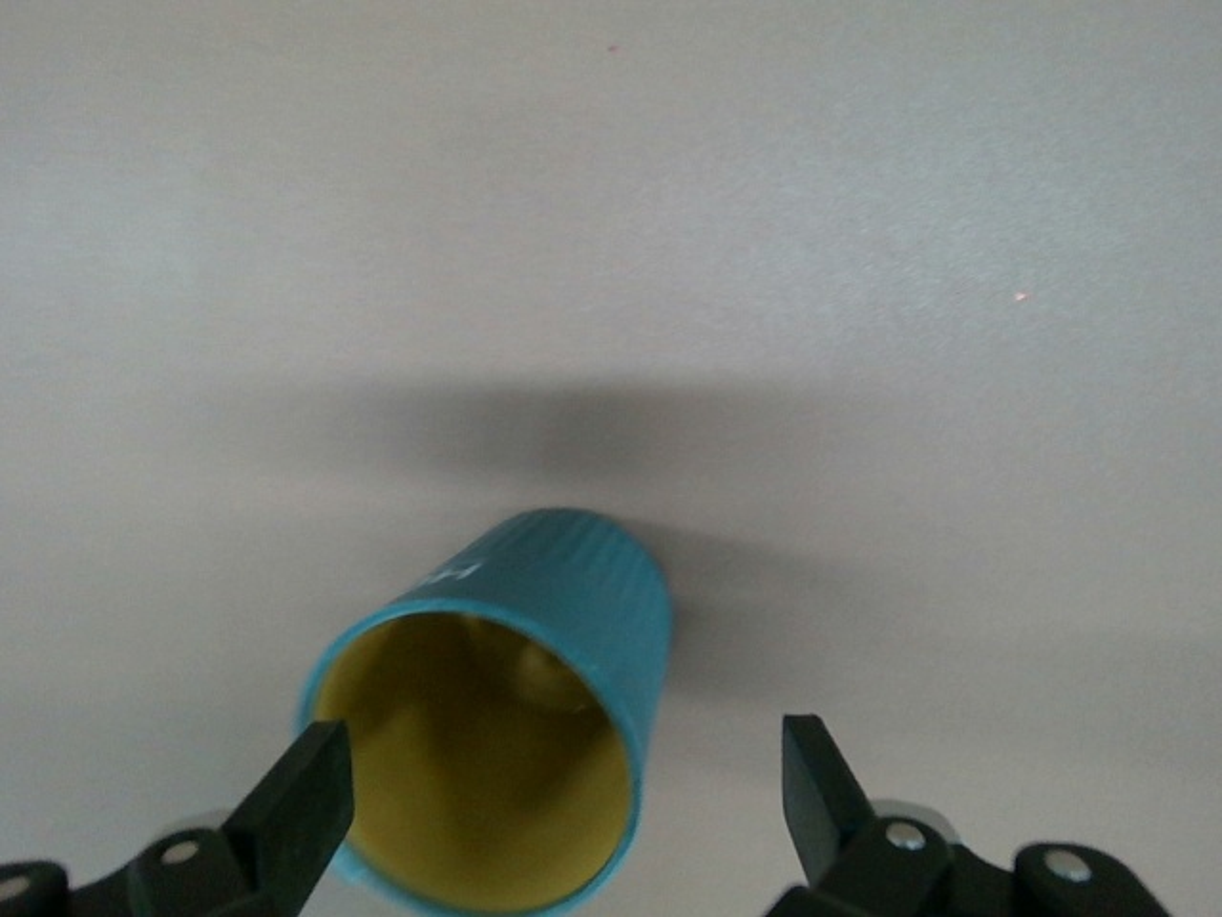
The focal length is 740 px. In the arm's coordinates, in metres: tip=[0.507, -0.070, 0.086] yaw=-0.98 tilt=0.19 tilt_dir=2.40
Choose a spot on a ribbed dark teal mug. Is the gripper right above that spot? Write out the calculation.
Ribbed dark teal mug: pixel (493, 696)
Going straight down, the gripper lands at: (629, 595)
Gap right in the picture ≈ -0.046 m
Gap up in the picture ≈ -0.036 m
Picture right, in the arm's axes = (cos(yaw), sin(yaw)) = (cos(-0.98), sin(-0.98)) = (0.557, -0.830)
Picture up, in the arm's axes = (-sin(yaw), cos(yaw)) = (0.830, 0.557)
Move = gap right × picture right + gap up × picture up = -0.046 × (0.557, -0.830) + (-0.036) × (0.830, 0.557) = (-0.056, 0.018) m
Goal = tip + move = (0.507, -0.070) + (-0.056, 0.018) = (0.451, -0.052) m
Distance to move = √((-0.056)² + 0.018²) = 0.059 m
Lined up (within 0.02 m)? 0.059 ≥ 0.02, so no
